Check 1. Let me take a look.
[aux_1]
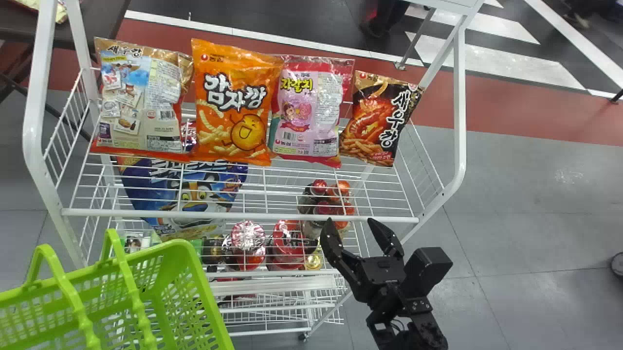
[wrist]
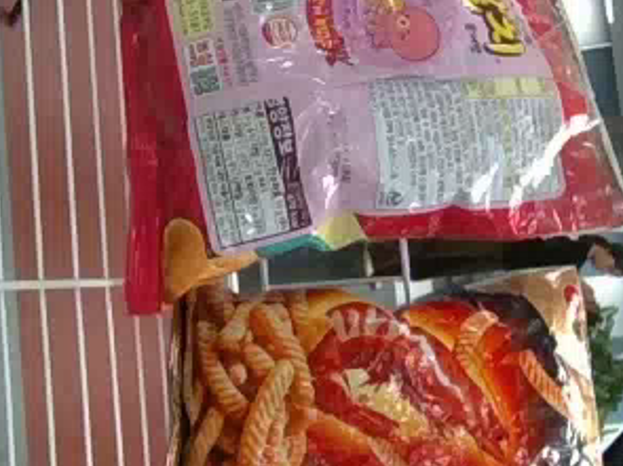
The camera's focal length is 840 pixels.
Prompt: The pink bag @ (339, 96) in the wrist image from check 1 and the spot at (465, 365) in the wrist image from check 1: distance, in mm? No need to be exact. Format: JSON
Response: {"result_mm": 128}

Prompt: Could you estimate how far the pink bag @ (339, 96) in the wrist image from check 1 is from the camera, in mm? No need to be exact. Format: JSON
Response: {"result_mm": 344}

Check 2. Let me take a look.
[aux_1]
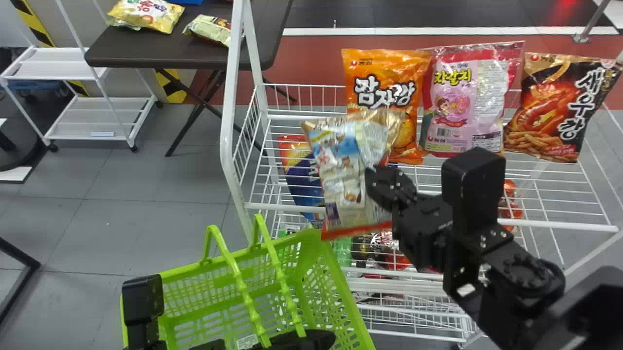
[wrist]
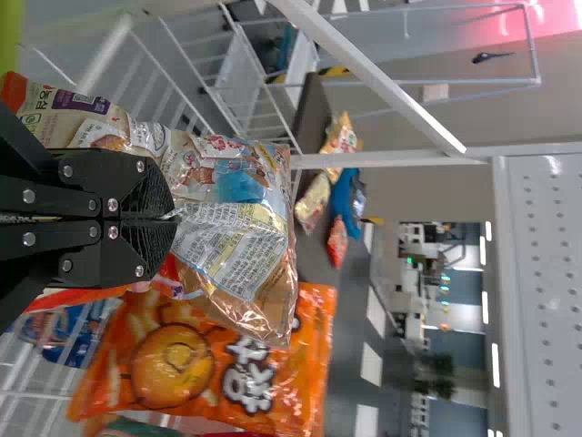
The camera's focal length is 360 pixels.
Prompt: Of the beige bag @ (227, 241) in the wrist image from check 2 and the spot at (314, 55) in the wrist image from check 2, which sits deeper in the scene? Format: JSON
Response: {"result": "spot at (314, 55) in the wrist image from check 2"}

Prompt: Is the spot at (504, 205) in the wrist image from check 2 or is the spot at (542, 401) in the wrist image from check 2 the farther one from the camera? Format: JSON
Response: {"result": "spot at (504, 205) in the wrist image from check 2"}

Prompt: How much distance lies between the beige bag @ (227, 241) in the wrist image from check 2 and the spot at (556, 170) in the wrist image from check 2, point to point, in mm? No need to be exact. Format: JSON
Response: {"result_mm": 372}

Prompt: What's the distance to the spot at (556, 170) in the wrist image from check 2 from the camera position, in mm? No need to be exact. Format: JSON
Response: {"result_mm": 384}

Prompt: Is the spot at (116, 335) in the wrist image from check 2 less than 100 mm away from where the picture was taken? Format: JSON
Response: {"result": false}

